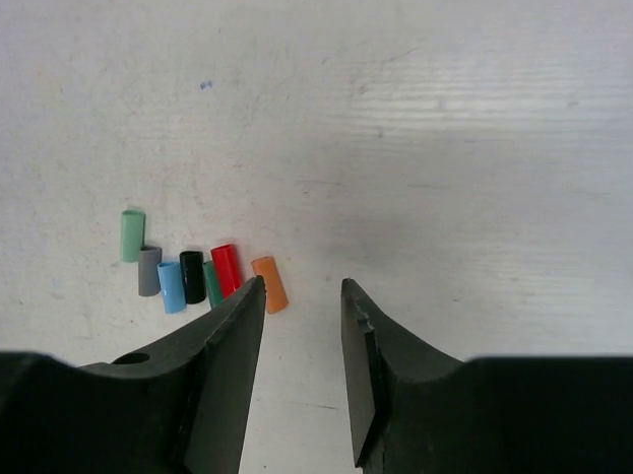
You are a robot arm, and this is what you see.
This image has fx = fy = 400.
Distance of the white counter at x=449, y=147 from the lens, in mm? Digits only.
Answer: 186
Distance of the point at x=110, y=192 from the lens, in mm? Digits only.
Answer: 244
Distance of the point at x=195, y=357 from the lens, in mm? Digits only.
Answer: 77
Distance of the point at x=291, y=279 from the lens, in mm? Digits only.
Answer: 223
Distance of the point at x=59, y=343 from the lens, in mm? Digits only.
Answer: 287
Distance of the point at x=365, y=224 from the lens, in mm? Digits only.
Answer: 205
